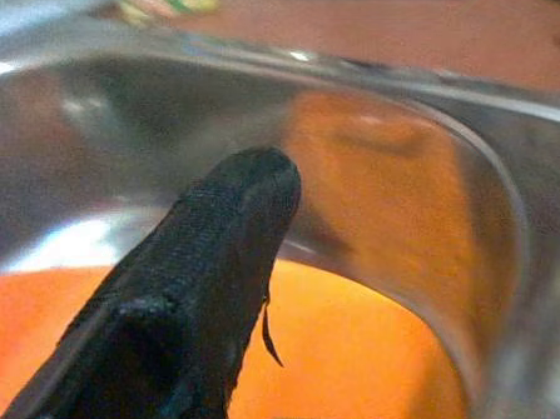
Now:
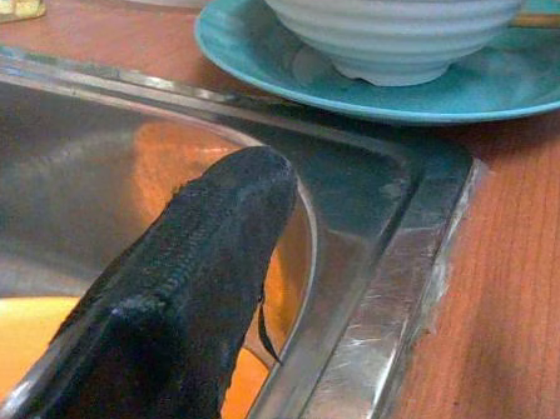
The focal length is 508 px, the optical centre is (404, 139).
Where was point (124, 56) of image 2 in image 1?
[294, 40]
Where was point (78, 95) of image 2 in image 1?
[265, 75]
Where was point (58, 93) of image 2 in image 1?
[247, 73]
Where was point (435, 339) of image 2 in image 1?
out of view
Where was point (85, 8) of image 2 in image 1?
out of view
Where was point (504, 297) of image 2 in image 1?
out of view
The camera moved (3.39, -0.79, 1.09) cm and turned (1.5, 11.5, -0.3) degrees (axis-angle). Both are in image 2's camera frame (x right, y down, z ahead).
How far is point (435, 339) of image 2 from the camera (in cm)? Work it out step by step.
Same point in image 1: out of view, so can't triangulate
Estimated depth ~ 15.5 cm
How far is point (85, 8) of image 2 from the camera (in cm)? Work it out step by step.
Same point in image 1: out of view, so can't triangulate
Estimated depth ~ 40.4 cm
